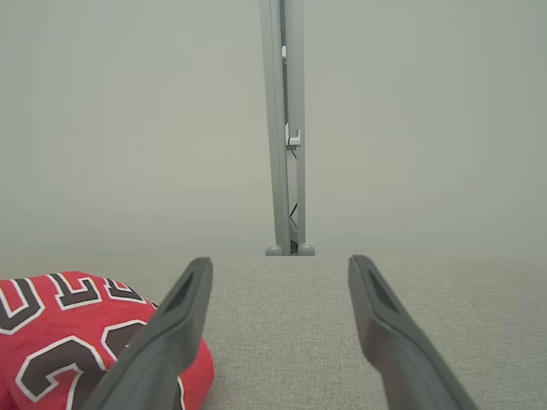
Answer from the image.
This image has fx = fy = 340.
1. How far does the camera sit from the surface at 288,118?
70.4 cm.
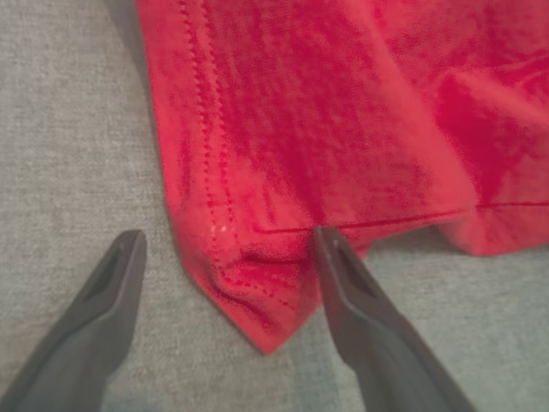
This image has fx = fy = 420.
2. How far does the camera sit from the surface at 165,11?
10.6 cm.
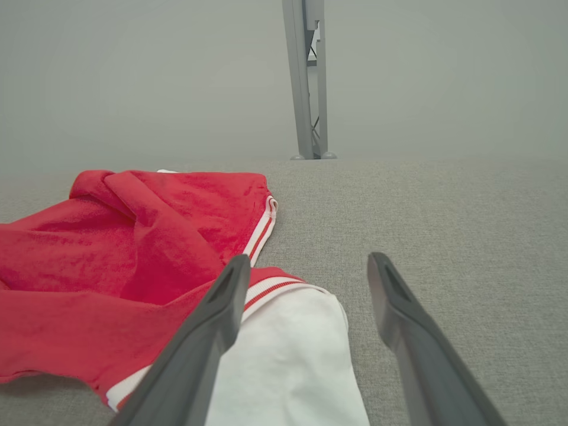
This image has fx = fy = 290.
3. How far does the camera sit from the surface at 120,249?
24.3 cm.
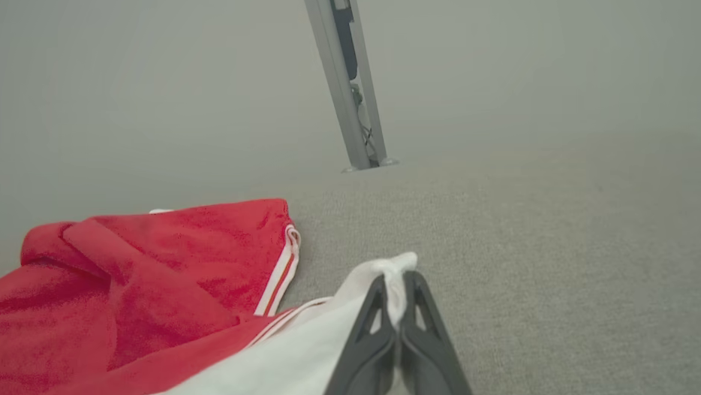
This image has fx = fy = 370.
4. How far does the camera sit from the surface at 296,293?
24.4 cm.
